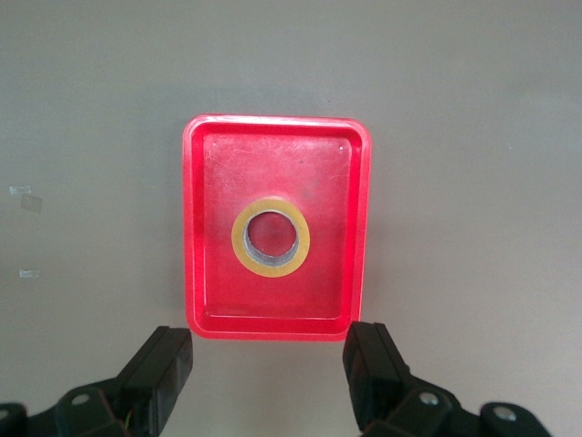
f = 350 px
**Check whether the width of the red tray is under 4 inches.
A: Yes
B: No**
B

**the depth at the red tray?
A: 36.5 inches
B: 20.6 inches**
B

